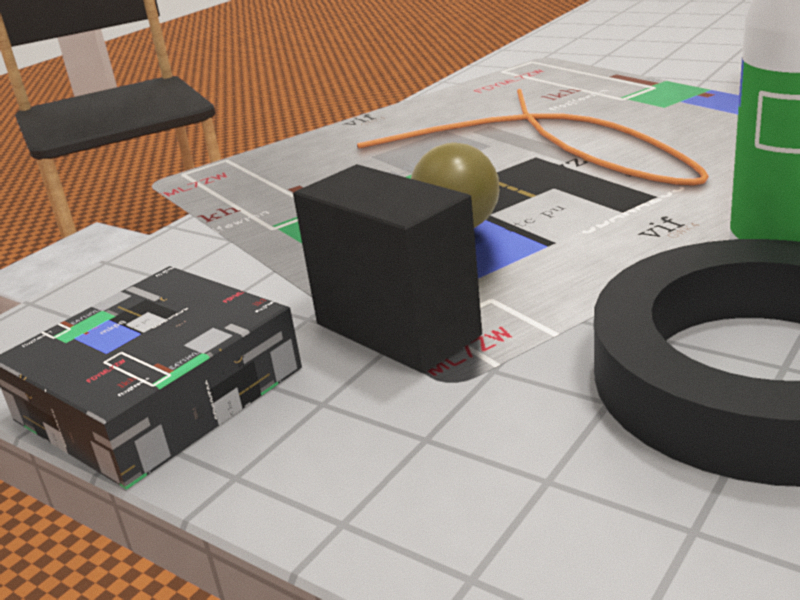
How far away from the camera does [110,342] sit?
0.323m

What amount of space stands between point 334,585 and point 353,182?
6.19 inches

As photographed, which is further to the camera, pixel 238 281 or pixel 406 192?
pixel 238 281

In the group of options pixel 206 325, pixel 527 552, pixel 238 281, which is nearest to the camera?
pixel 527 552

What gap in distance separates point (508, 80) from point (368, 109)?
9.755 feet

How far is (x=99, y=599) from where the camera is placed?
1.431m

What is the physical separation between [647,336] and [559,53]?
456 millimetres

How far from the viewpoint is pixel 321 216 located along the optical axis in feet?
1.104

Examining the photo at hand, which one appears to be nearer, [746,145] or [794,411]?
[794,411]

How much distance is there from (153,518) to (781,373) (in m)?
0.216

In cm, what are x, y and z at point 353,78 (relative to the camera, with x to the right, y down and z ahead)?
(-20.6, -98.3, 398.7)

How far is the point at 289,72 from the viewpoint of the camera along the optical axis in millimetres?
4208

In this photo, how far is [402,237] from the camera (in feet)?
1.004

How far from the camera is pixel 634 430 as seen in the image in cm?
28.7

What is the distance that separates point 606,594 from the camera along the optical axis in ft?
0.769

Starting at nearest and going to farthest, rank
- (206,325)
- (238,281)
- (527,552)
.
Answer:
(527,552) → (206,325) → (238,281)

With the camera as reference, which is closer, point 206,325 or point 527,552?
point 527,552

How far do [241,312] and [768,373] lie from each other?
188mm

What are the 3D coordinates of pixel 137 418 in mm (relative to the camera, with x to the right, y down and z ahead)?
(-85, 38, 290)

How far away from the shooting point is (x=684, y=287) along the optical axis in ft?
1.082

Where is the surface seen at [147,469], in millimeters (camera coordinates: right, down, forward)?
(-84, 56, 298)

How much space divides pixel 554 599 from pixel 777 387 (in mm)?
92

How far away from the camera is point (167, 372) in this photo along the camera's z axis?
0.301 m
